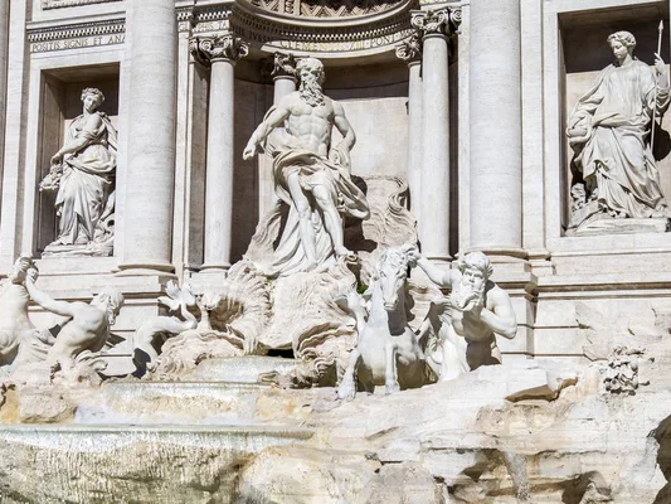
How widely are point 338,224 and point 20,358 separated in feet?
16.3

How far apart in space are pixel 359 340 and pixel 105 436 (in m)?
3.41

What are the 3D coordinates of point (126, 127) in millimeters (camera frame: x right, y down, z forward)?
(-3394, -2014, 18572)

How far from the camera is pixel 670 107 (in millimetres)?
16040

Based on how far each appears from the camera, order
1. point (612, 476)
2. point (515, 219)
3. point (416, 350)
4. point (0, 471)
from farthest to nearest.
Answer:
point (515, 219)
point (416, 350)
point (0, 471)
point (612, 476)

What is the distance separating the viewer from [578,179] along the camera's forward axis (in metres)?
16.6

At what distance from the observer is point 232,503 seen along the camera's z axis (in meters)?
10.3

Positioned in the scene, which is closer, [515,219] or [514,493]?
[514,493]

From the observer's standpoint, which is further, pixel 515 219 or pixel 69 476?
pixel 515 219

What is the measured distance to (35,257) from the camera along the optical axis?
19.3 metres

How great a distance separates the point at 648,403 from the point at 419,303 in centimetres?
618

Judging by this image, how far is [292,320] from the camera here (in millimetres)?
16336

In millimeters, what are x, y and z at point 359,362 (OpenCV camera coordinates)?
(269, 1236, 12802)

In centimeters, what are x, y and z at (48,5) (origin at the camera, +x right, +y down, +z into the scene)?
(-492, -422, 1962)

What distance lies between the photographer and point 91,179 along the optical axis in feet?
62.5

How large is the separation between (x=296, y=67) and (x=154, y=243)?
3750mm

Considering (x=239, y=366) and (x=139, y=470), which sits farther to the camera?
(x=239, y=366)

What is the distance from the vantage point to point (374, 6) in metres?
19.2

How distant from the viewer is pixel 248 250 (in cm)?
1822

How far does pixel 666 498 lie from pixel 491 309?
3310 mm

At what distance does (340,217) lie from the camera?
57.2 feet

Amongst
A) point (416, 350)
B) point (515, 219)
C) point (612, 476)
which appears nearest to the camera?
point (612, 476)

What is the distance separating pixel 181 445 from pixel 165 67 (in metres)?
9.08
